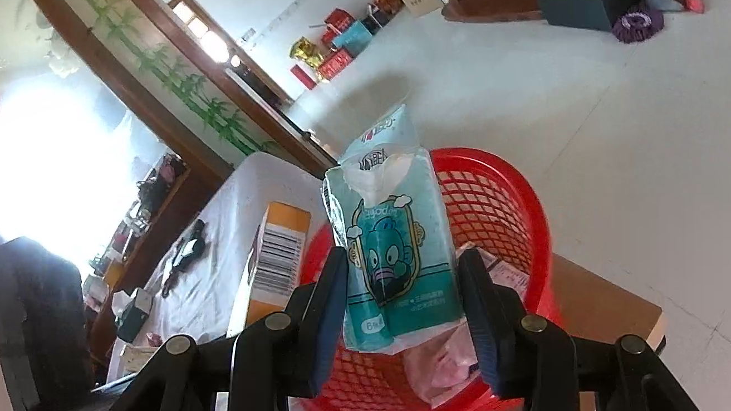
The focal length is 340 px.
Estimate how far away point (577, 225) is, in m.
0.984
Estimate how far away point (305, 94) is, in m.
4.228
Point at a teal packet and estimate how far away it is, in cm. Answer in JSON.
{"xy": [383, 204], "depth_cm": 11.4}
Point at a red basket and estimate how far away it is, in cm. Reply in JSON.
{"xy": [368, 400], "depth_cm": 20.1}
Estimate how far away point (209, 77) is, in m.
0.975
